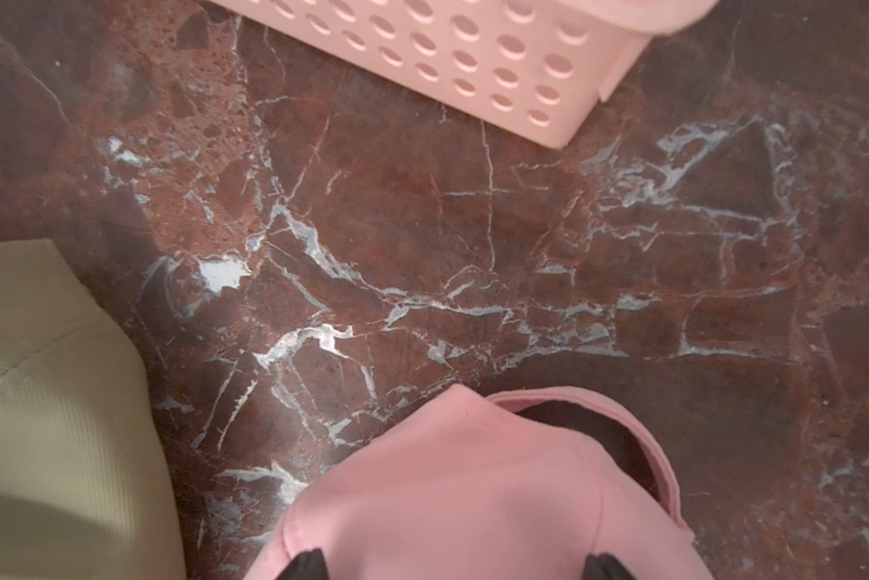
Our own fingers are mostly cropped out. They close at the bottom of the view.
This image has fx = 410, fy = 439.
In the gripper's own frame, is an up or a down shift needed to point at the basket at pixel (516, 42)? up
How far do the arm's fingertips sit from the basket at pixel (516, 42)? 13.2cm
